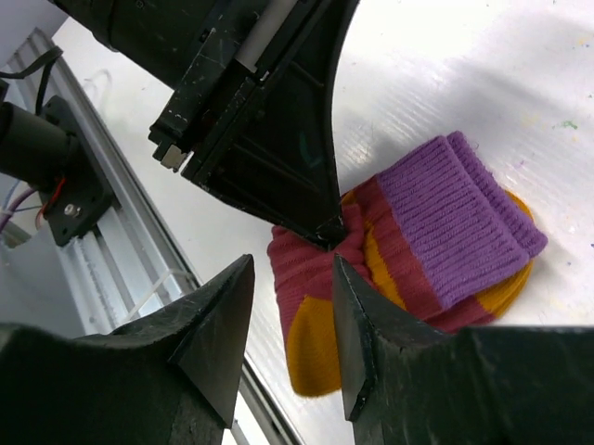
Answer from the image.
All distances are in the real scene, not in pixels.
Pixel (317, 80) and pixel (297, 214) are 2.5 inches apart.
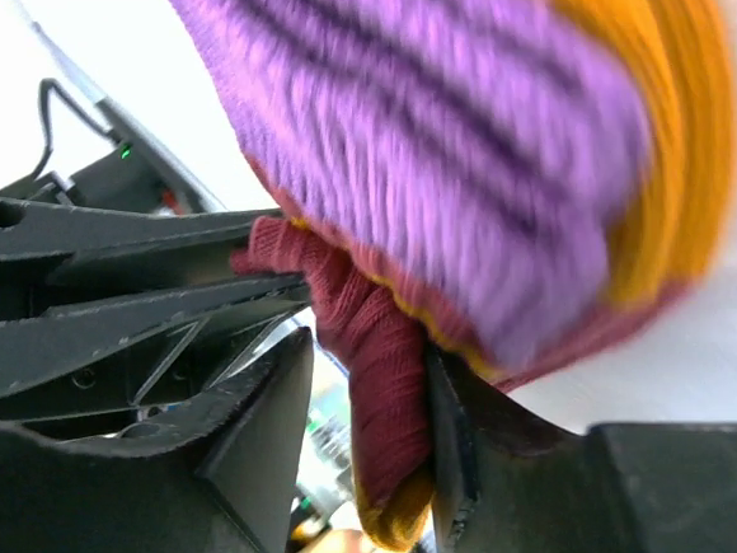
Pixel (606, 115) and pixel (388, 112) are 1.4 inches apart.
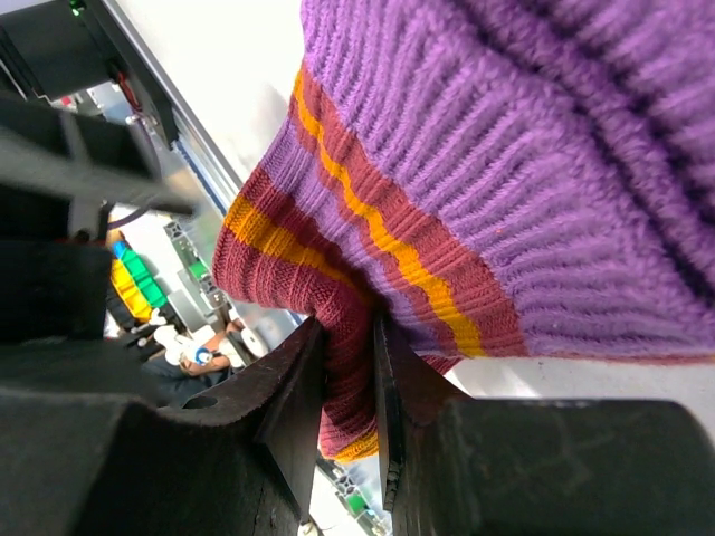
Pixel (580, 335) and pixel (98, 344) are 6.5 inches apart.
